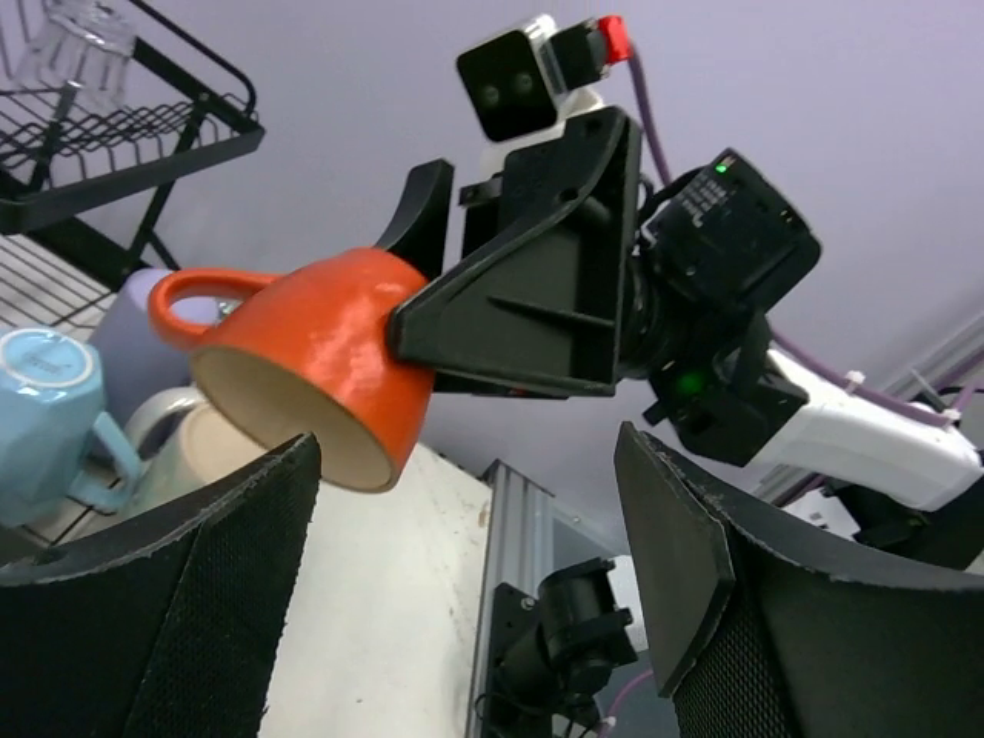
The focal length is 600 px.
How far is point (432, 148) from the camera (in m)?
0.621
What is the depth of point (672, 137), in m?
0.600
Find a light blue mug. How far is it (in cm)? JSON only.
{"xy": [53, 398], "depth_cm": 32.7}
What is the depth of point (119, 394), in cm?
40.9
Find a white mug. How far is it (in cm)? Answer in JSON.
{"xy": [206, 449], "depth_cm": 33.2}
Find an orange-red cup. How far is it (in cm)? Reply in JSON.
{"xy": [299, 362], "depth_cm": 14.4}
